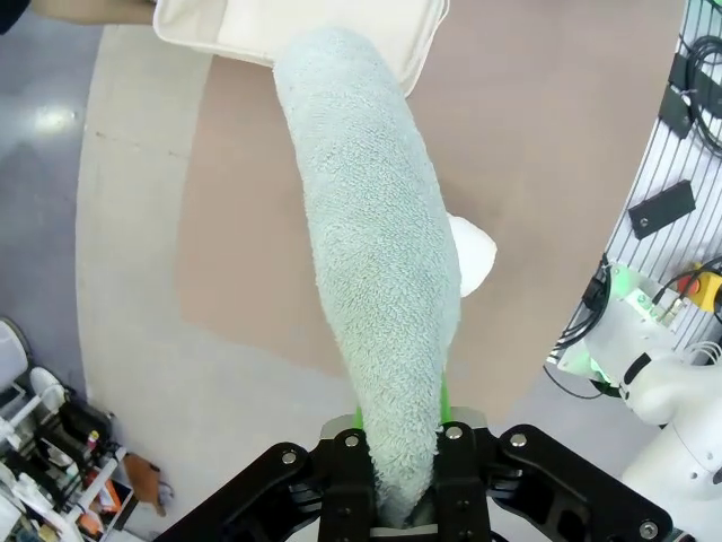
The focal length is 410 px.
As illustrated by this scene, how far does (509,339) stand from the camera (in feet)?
1.932

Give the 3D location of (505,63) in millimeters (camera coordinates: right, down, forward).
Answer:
(199, -279, 454)

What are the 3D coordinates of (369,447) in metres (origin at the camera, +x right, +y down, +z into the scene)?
(0.005, 0.046, 0.105)

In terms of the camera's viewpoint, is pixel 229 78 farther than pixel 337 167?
Yes

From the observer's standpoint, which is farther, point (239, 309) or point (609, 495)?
point (239, 309)

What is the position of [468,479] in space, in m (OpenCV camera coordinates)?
(0.028, 0.047, 0.087)

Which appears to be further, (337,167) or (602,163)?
(602,163)

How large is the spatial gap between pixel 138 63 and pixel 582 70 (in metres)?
1.301

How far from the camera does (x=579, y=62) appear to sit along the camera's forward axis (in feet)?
1.473

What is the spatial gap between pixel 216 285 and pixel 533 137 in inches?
18.79

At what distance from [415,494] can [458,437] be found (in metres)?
0.019

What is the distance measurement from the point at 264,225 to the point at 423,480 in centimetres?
46.1

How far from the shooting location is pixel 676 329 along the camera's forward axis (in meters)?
0.694

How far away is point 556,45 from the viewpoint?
1.450 feet

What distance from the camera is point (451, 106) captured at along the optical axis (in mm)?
475

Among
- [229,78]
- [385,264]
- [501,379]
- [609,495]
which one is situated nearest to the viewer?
[609,495]

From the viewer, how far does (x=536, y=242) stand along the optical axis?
1.766 feet

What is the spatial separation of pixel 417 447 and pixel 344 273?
0.177 ft

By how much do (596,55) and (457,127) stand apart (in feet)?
0.806

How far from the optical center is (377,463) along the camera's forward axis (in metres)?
0.101

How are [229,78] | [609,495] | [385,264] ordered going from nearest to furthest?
[609,495] < [385,264] < [229,78]

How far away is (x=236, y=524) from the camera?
8.3cm

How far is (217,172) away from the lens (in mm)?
495
